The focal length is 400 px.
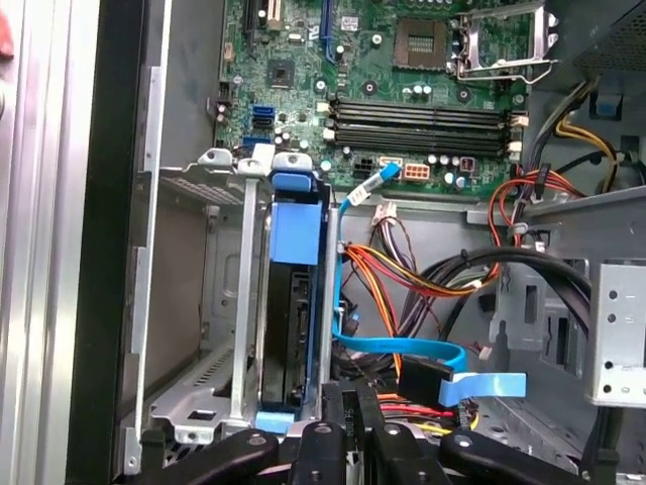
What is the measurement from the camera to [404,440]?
0.340ft

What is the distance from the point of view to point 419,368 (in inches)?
5.01

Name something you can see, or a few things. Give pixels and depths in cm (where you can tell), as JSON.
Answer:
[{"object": "flat blue cable", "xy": [404, 346]}, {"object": "disk", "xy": [293, 333], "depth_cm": 18.1}]

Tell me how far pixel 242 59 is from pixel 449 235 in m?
0.221

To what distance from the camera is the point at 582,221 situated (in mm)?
238

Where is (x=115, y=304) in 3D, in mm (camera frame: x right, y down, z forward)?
(-84, 23, 161)

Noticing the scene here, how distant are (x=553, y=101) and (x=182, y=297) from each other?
0.332 meters

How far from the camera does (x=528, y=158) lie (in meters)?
0.318

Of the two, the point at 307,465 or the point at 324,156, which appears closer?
the point at 307,465

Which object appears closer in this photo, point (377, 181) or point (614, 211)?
point (614, 211)

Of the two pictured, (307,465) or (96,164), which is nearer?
(307,465)

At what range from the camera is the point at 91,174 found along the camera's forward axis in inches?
6.36

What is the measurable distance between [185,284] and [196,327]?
0.046 meters

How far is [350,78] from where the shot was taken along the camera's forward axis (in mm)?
320

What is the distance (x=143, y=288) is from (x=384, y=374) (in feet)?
0.547

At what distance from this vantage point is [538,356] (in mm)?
276

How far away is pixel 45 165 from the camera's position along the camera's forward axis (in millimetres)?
337

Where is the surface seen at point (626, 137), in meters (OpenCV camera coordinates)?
(0.250, -0.090, 0.326)
